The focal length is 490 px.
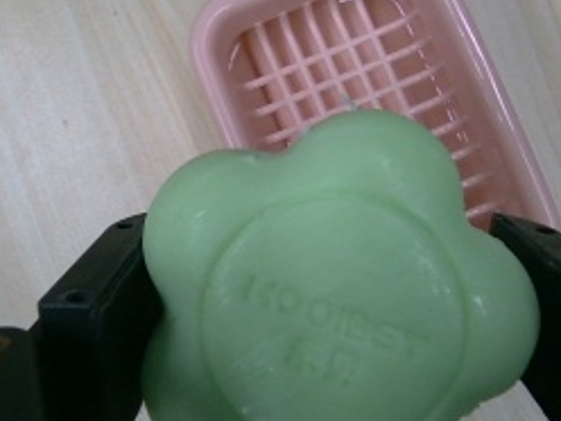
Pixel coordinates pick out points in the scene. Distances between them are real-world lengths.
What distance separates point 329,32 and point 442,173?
0.11m

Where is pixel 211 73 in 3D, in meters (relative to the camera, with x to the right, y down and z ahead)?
(-0.021, -0.042, 0.149)

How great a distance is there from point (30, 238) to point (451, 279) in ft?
0.54

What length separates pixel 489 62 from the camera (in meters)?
0.15

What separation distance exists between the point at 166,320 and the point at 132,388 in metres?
0.01

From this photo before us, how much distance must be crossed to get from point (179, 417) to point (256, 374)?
0.02 meters

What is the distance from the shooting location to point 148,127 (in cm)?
18.3

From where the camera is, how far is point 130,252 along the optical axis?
76 mm

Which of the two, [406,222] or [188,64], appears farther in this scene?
[188,64]

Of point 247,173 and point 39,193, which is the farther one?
point 39,193

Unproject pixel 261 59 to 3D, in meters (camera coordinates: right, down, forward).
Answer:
(-0.006, -0.050, 0.163)

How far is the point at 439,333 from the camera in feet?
0.21

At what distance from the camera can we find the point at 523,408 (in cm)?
17.8

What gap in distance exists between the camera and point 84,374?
2.56 inches

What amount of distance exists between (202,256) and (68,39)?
0.15 m

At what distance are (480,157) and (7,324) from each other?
0.18 metres

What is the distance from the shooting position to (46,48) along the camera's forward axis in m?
0.18

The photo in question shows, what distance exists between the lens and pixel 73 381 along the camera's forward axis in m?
0.07

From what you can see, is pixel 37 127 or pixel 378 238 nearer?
pixel 378 238

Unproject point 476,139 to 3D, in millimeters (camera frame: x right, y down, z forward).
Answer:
(63, -23, 159)

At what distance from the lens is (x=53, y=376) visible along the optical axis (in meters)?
0.07
